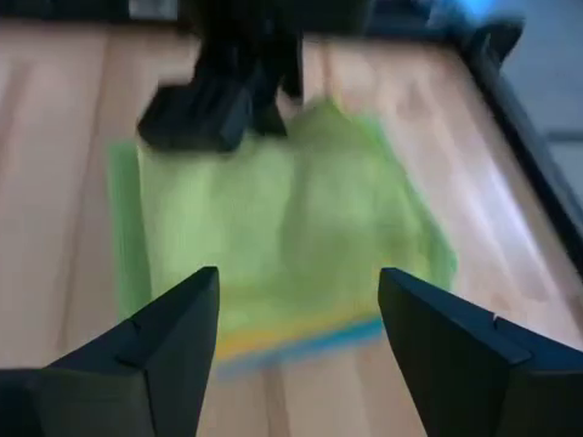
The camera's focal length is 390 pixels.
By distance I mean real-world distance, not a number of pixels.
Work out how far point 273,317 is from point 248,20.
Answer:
Around 14.9 centimetres.
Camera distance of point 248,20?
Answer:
Around 19.6 centimetres.
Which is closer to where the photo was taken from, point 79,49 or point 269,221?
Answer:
Point 269,221.
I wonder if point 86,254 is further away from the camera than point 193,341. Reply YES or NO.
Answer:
YES.
